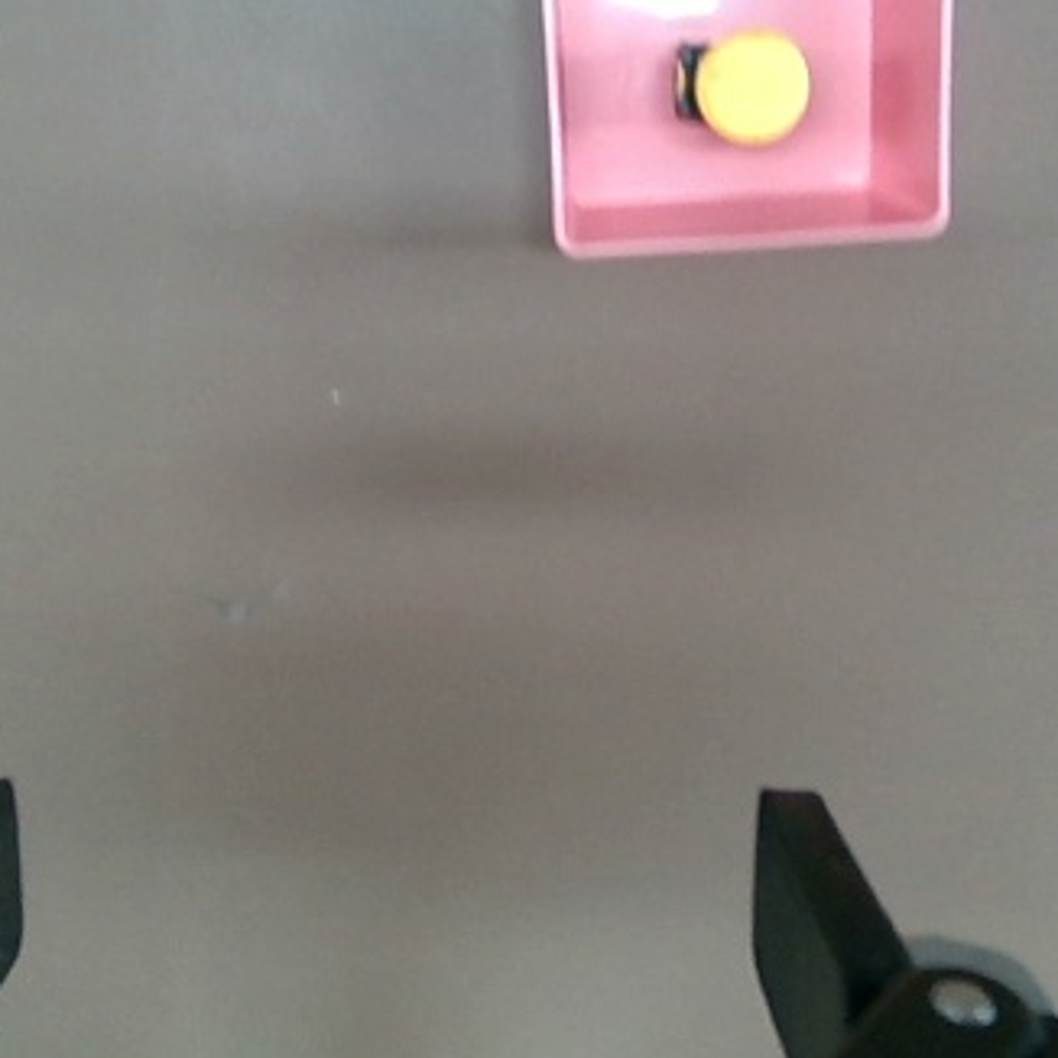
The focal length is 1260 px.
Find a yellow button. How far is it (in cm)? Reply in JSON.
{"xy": [751, 86], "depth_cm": 44.2}
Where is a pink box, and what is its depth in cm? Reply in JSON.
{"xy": [644, 180], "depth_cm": 52.7}
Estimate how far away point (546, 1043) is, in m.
0.630
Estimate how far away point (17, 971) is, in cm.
62.2
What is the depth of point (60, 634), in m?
0.578
